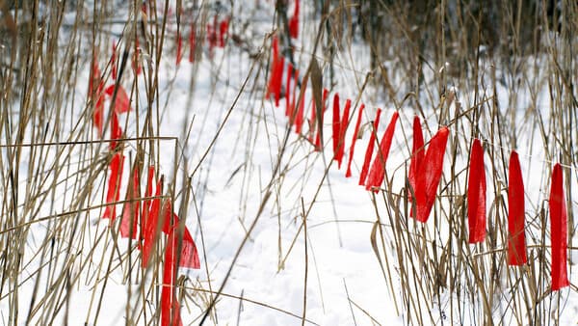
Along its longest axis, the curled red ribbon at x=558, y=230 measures 0.3 m.
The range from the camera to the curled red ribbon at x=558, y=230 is 2.7 m.
